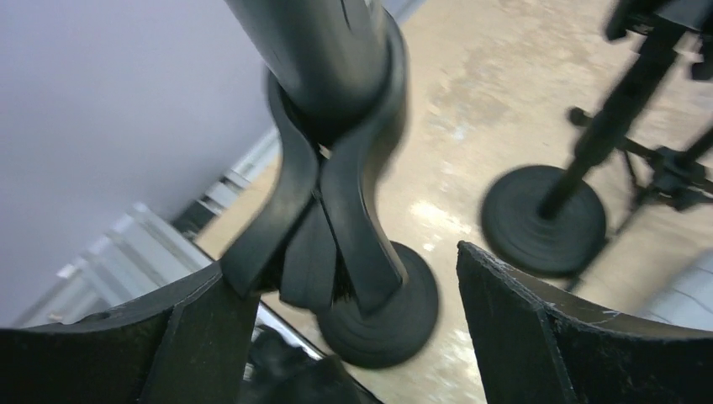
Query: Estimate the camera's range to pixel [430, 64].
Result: Approximately 0.443 meters.
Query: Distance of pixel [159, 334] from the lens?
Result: Approximately 0.076 meters.
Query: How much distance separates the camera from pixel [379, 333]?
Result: Approximately 0.294 meters.
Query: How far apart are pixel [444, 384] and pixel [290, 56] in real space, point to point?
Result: Approximately 0.277 meters.
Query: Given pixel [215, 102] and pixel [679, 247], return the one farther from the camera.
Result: Pixel [215, 102].
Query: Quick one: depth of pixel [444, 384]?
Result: Approximately 0.285 meters.
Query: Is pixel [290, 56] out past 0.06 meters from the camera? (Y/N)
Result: Y.
